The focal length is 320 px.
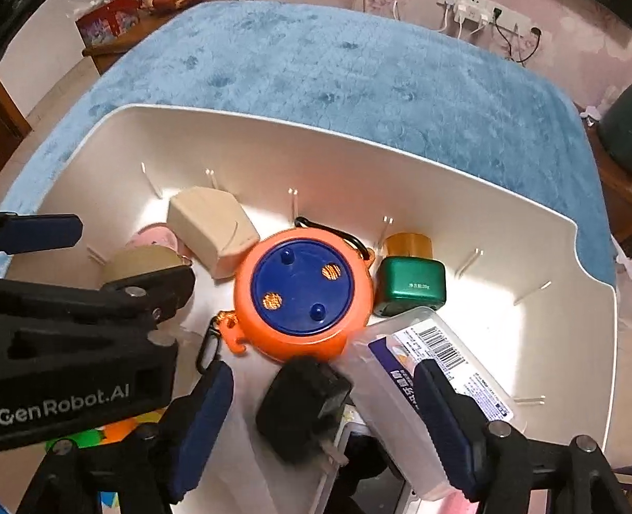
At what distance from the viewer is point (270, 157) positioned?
170mm

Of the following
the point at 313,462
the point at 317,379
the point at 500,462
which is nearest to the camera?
the point at 500,462

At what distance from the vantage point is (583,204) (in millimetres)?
240

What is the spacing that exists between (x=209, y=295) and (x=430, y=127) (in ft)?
0.776

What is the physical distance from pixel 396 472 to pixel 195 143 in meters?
0.215

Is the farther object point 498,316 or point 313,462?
point 498,316

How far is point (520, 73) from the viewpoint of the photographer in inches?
13.32

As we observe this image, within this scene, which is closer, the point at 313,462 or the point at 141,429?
the point at 141,429

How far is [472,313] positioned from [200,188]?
195 millimetres

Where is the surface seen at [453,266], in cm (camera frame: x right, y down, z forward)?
(9.0, 0.5, 19.8)

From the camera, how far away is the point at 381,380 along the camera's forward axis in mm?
126

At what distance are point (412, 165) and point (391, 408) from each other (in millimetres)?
108

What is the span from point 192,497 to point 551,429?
0.688ft

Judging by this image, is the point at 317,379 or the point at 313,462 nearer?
the point at 317,379

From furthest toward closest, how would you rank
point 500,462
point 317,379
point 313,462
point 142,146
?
point 142,146, point 313,462, point 317,379, point 500,462

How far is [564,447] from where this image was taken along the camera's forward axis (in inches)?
2.23

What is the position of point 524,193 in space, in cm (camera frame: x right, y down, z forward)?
(18.5, -6.0, 24.0)

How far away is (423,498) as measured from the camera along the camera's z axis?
10.3cm

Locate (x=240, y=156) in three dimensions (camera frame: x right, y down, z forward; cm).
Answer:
(-4.4, -5.8, 17.6)

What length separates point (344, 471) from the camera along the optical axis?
0.132 m

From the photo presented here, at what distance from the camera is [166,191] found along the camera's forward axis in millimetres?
228

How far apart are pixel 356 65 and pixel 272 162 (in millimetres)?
221

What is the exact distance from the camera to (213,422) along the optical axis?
0.087 m
